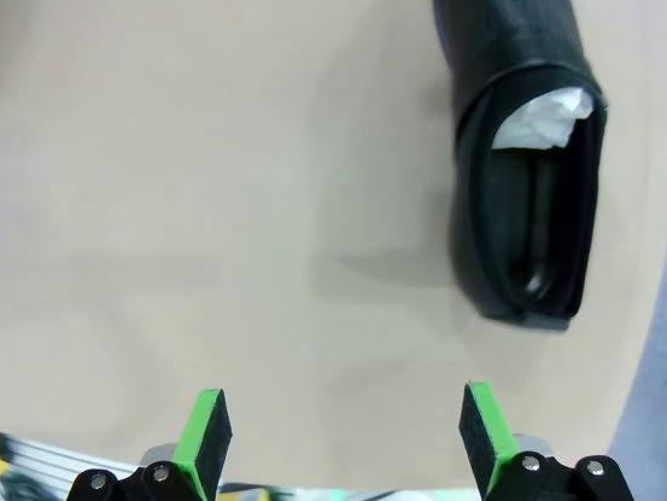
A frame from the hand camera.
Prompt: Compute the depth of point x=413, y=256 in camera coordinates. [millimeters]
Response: 279 millimeters

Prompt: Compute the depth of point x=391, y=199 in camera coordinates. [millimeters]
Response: 271 millimeters

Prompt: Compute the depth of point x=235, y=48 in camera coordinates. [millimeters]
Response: 255 millimeters

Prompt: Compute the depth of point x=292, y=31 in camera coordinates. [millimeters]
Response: 250 millimeters

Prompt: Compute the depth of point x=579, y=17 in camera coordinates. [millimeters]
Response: 231 millimeters

